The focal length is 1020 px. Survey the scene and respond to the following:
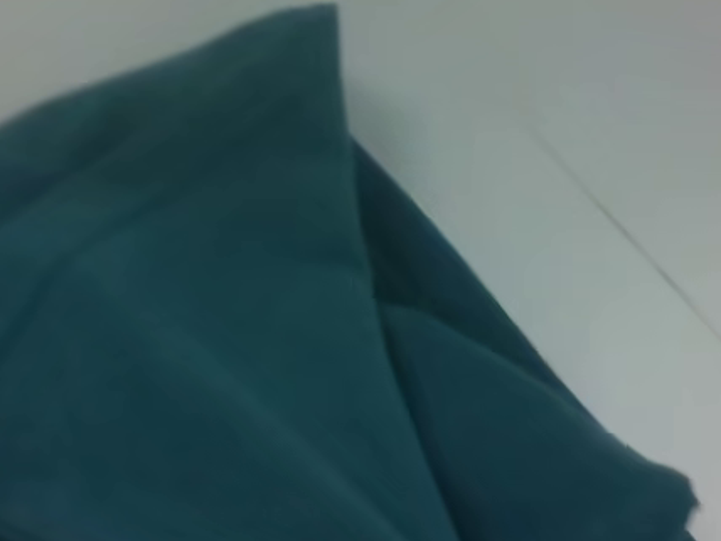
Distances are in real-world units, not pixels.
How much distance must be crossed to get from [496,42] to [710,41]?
0.11 meters

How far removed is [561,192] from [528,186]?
0.01 metres

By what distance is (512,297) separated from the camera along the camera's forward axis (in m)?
0.35

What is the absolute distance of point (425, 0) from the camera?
1.377ft

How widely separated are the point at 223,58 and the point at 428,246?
97mm

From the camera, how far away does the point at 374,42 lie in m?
0.40

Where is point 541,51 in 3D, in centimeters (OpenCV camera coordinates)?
(7.4, -9.0, 42.6)

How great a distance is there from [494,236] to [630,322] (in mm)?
55

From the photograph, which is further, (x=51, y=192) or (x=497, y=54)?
(x=497, y=54)

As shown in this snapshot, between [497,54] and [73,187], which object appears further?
[497,54]

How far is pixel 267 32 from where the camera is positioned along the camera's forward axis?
1.199ft

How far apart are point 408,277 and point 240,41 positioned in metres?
0.11

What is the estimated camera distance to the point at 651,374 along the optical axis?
349mm

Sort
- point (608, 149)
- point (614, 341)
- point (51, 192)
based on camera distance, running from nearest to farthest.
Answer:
point (51, 192) < point (614, 341) < point (608, 149)

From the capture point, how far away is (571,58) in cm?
43.0

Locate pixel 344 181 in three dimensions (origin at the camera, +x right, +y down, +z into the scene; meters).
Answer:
(-0.005, -0.029, 0.333)

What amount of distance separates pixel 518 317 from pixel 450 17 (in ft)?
0.46

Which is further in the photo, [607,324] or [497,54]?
[497,54]

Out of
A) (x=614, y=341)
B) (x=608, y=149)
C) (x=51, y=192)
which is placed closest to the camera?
(x=51, y=192)

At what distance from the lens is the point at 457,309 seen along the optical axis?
32.8 cm

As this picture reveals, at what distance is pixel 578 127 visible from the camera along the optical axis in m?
0.41

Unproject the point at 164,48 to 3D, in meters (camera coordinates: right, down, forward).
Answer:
(-0.069, -0.078, 0.357)

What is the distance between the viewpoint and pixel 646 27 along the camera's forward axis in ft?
1.51
